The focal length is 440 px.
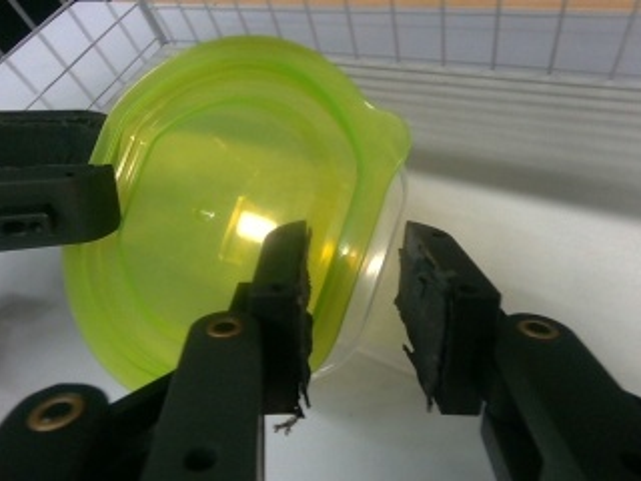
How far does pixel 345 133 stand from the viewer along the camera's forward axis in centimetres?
11.5

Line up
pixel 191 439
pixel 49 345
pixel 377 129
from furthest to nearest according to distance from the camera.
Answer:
pixel 49 345, pixel 377 129, pixel 191 439

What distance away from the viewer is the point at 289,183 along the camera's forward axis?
0.123 m

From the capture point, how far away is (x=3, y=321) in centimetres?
22.3

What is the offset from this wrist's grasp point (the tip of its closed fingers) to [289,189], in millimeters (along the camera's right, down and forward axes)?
(-15, -21, 10)

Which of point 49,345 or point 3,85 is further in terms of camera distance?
point 3,85

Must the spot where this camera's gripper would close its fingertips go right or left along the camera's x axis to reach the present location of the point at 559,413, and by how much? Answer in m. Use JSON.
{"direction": "right", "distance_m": 0.022}

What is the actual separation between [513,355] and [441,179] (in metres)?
0.134

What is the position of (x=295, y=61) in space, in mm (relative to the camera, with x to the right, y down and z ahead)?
(-7, -48, 117)

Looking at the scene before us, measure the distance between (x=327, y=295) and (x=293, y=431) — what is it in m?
0.077

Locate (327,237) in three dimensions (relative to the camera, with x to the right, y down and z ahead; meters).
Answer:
(0.002, -0.001, 0.113)

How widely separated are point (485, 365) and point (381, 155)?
59 millimetres

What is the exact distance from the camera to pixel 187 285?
0.421 ft

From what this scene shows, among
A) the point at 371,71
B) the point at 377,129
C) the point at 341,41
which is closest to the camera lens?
the point at 377,129

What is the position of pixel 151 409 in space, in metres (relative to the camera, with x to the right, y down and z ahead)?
(-0.025, 0.025, 0.063)

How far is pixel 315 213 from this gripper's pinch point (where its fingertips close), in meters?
0.016

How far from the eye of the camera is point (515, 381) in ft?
0.201

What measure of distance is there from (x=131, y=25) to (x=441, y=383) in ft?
1.369

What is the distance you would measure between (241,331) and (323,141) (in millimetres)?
68

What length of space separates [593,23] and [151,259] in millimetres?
256

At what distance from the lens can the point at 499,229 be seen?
16.8 cm

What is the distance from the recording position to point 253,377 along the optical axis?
2.26 inches

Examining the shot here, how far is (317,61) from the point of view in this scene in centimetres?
11.7

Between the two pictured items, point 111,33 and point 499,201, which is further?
point 111,33

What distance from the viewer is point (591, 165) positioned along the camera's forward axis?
6.87 inches

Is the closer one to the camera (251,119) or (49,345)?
(251,119)

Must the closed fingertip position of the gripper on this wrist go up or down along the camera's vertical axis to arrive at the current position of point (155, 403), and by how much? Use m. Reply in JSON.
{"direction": "down", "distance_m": 0.017}
